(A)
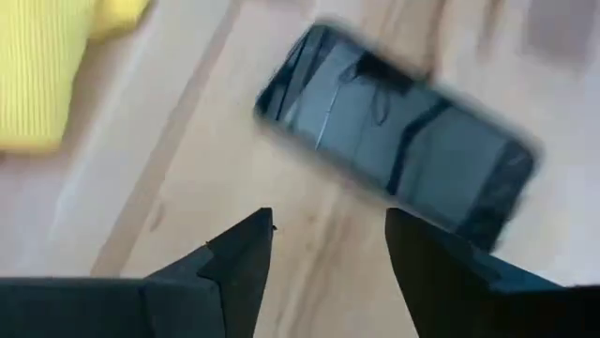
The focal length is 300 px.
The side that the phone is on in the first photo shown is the right.
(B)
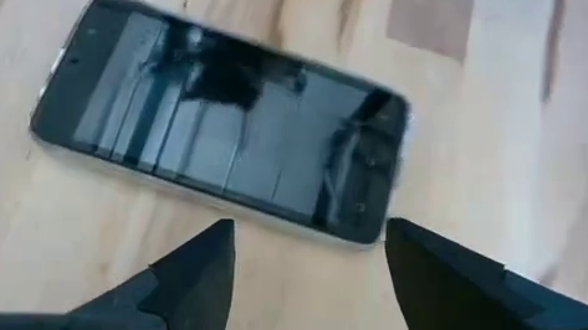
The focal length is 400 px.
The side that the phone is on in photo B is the left.
